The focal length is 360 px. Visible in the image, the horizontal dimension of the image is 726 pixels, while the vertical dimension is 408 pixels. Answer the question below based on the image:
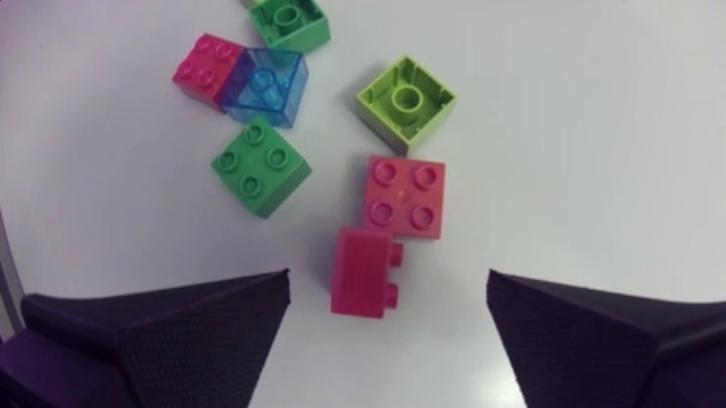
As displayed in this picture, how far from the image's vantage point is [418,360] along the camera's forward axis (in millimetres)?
148

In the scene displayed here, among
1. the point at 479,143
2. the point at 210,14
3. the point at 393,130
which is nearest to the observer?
the point at 393,130

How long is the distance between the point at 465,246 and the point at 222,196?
0.117 m

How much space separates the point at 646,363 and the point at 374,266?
0.097 metres

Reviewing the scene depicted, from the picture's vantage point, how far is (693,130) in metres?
0.160

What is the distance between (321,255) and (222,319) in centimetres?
8.7

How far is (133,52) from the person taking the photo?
0.604ft

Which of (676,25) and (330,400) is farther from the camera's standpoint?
(676,25)

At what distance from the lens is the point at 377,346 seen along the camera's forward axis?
0.491ft

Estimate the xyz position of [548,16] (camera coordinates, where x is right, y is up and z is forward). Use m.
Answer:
(0.113, 0.116, 0.176)

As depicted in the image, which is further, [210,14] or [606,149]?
[210,14]

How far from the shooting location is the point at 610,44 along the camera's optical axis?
0.563 ft

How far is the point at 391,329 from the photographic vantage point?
151 mm

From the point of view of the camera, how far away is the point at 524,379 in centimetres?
8.1

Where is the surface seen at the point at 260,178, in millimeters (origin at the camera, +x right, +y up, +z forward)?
(-42, 10, 143)

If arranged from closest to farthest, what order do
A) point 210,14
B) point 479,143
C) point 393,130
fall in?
point 393,130 → point 479,143 → point 210,14

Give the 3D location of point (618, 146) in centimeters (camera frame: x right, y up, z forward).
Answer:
(14.3, 3.1, 16.0)

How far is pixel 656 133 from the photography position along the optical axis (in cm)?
16.0

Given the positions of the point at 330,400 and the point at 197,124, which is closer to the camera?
the point at 330,400

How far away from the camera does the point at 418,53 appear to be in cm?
17.3

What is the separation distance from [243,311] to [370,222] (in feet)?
0.225

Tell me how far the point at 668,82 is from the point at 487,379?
8.89 inches

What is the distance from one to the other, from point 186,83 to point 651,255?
26.4 centimetres
